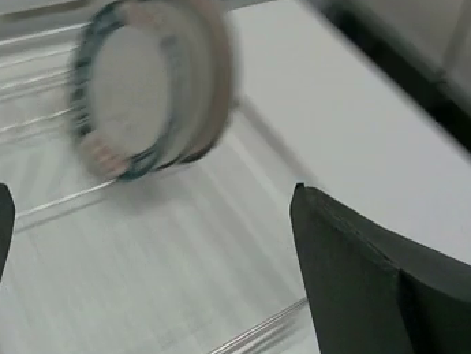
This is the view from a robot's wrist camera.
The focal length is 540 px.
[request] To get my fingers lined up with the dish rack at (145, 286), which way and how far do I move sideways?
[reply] left by 0.018 m
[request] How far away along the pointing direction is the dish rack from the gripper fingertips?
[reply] 0.130 m
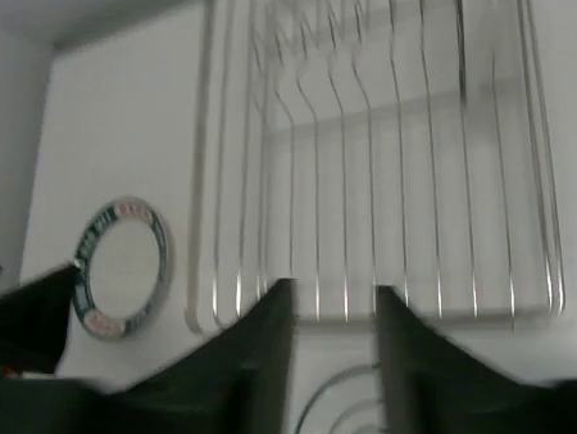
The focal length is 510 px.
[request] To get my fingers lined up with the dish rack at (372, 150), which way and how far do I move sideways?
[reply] right by 0.038 m
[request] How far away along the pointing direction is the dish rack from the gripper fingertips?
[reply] 0.306 m
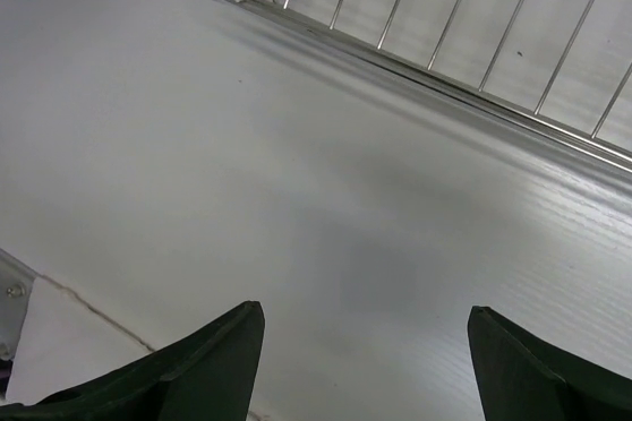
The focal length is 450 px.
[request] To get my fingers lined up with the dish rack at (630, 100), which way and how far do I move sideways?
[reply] right by 0.139 m
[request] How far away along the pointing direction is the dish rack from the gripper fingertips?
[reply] 0.127 m
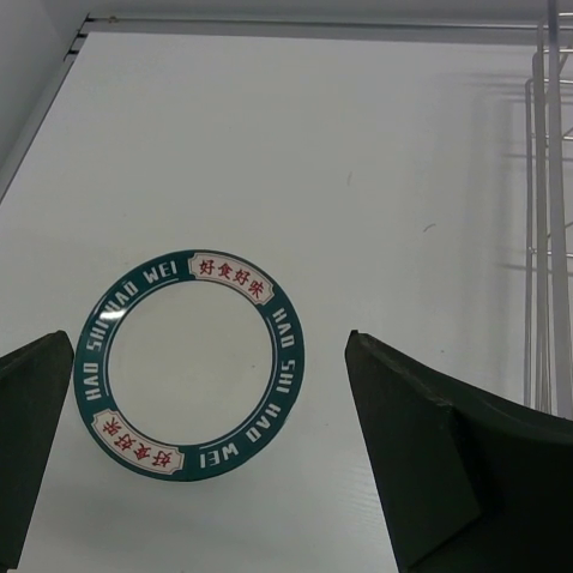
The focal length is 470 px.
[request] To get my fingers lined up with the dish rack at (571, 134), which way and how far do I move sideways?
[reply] right by 0.306 m
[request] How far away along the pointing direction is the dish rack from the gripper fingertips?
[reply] 0.273 m
